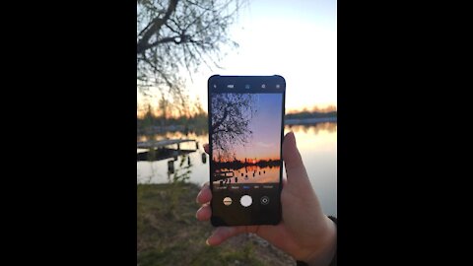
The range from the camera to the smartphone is 502mm.
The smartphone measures 78mm across.
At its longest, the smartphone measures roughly 162mm.
